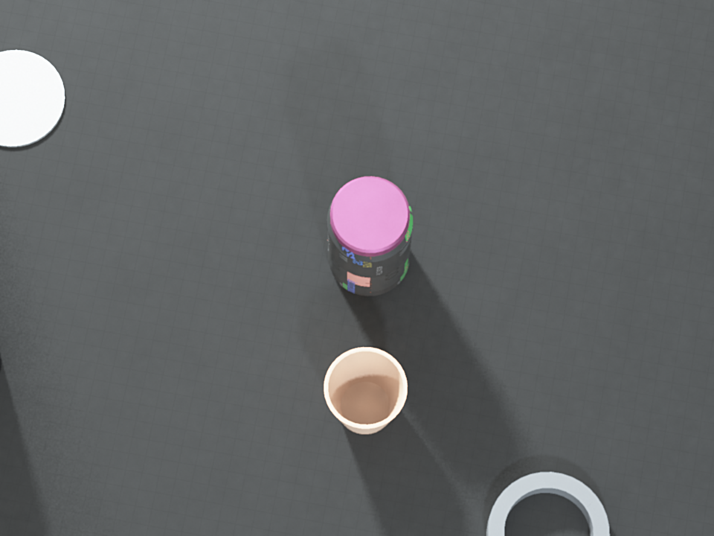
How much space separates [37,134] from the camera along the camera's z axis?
6.623 feet

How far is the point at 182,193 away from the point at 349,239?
21.8 centimetres

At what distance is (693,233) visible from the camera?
199.9cm

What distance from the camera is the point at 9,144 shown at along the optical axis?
6.614 feet

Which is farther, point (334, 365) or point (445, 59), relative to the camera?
point (445, 59)

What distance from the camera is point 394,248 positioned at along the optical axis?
6.123ft

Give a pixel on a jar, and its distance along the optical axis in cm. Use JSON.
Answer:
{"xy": [369, 236], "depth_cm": 185.6}

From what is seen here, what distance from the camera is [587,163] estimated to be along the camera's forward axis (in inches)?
79.39

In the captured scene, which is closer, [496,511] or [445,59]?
[496,511]

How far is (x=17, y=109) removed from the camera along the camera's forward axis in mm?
2025

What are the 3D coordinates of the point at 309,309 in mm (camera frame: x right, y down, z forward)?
(-42, 36, 1979)

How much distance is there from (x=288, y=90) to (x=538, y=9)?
0.793 ft

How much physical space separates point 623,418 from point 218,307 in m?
0.369

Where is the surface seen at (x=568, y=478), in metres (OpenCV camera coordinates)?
(0.181, 0.180, 1.914)

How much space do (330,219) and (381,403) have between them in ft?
0.616

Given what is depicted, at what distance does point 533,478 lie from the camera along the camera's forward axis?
1.914m

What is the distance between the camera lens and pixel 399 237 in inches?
73.08
